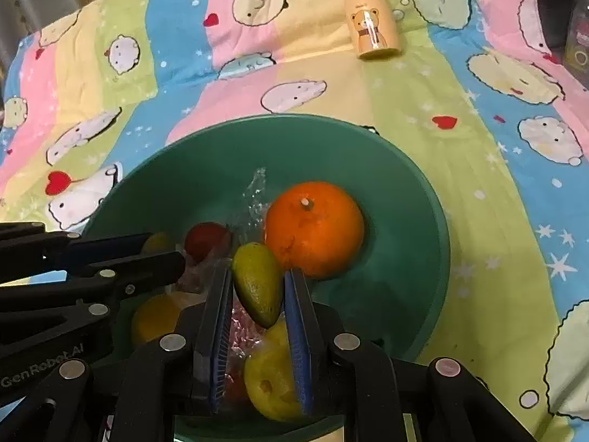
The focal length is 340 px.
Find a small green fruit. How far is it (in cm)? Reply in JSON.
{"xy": [258, 290], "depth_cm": 11.1}
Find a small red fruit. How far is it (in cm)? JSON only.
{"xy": [204, 236], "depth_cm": 24.0}
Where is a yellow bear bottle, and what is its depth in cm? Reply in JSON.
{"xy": [368, 18], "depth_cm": 39.4}
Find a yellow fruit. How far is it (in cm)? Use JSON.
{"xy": [153, 318], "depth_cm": 17.1}
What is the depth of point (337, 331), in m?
0.084
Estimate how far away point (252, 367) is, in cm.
14.3
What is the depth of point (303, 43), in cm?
50.4
